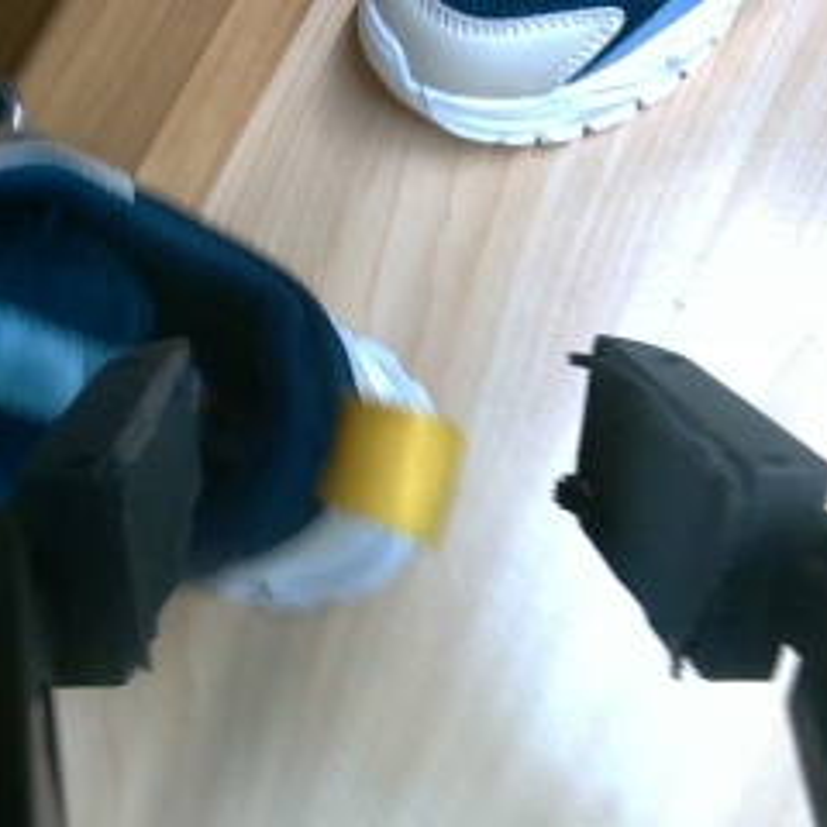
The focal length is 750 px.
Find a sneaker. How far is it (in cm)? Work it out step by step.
Pixel: (515, 70)
Edges: (377, 72), (690, 72)
Span in pixels = 690 - 377 = 313 px
Real span ≈ 9.7 cm
Depth = focal length * real span / span in pixels = 750 * 9.7 / 313 = 23.2 cm
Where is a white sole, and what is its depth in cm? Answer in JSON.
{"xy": [590, 105], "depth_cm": 22.7}
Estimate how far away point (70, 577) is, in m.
0.077
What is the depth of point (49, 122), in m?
0.246
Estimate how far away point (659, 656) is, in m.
0.205
